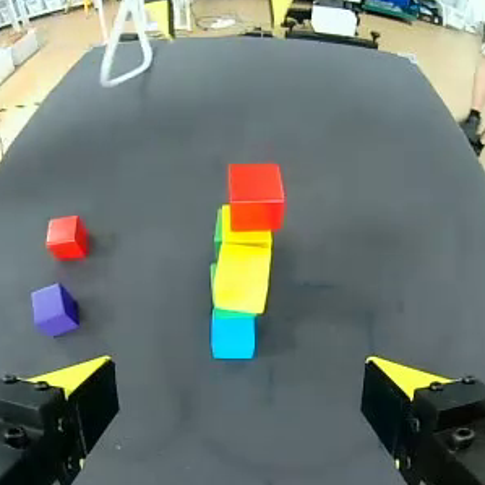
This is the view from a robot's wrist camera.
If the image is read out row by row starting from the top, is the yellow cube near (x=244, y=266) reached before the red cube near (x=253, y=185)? no
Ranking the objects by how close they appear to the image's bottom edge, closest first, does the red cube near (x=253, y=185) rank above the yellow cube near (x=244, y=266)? no
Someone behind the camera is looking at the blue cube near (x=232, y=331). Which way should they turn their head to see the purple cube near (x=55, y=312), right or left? left
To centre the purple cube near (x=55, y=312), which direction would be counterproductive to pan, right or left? right
